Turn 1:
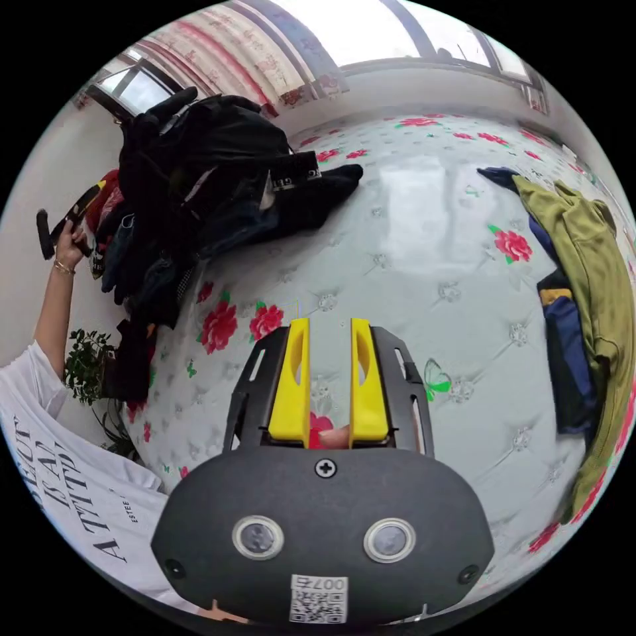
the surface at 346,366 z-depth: 23cm
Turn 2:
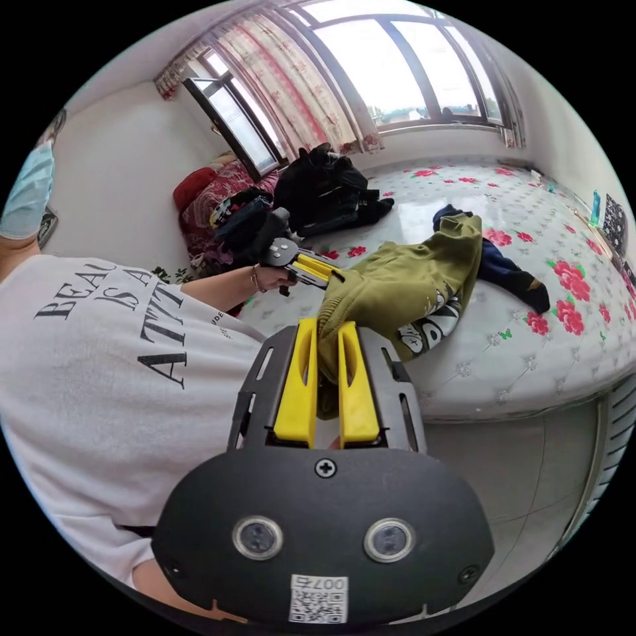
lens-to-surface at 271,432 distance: 6cm
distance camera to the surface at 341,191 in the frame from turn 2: 71cm
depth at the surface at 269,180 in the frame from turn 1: 29cm
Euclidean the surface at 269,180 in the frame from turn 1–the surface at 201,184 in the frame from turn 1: 14cm
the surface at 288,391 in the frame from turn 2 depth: 7cm
